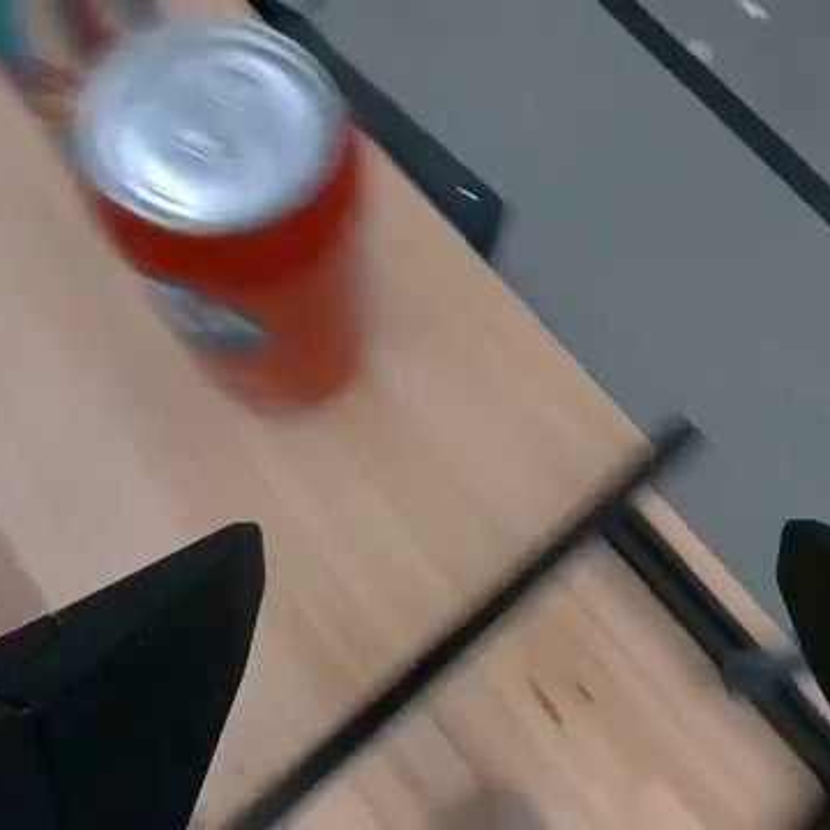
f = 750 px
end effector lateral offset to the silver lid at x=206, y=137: Left 6.6 centimeters
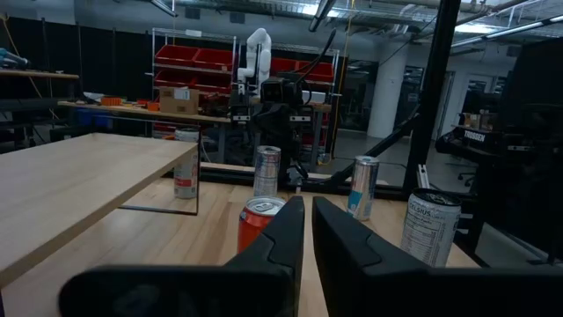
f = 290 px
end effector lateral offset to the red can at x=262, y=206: Left 3.6 centimeters
